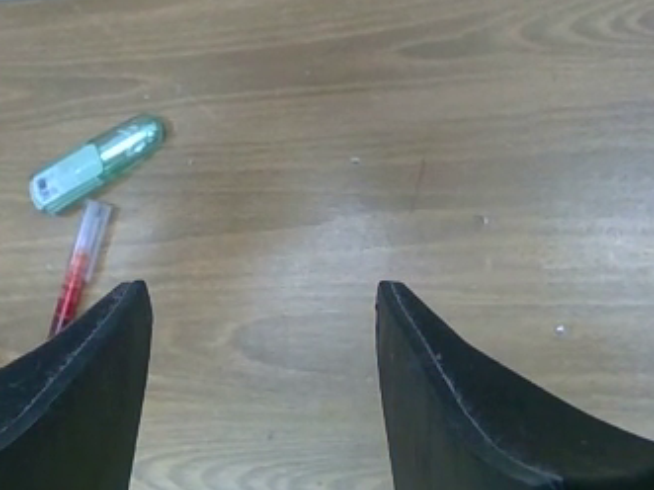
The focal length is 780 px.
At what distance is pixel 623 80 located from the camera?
346 mm

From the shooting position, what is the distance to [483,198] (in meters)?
0.36

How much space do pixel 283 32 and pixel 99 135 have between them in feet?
0.39

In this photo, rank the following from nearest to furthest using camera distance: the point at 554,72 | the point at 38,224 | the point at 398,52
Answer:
1. the point at 554,72
2. the point at 398,52
3. the point at 38,224

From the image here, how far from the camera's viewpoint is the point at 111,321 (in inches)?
4.75

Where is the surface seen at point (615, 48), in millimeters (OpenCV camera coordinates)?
(129, -88, 348)

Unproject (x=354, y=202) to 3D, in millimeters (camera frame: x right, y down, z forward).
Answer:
(13, -21, 380)

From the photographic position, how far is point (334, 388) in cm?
37.7

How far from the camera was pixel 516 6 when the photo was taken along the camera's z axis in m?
0.36

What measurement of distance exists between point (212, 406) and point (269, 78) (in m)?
0.17

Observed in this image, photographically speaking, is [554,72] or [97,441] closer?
[97,441]

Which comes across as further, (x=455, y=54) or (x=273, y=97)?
(x=273, y=97)

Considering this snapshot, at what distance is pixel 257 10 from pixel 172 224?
0.12 m

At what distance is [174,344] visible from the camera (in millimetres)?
405

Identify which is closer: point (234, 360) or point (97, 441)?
point (97, 441)

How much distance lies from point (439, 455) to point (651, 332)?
0.28 metres

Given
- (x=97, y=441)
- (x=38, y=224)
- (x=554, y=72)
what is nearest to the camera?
(x=97, y=441)

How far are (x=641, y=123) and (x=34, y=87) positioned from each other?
329 millimetres

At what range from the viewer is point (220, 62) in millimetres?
408

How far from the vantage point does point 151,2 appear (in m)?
0.42

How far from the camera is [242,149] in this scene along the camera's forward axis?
401 mm

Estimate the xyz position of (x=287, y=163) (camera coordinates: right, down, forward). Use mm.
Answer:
(-20, -42, 392)

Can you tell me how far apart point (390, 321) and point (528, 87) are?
10.12 inches
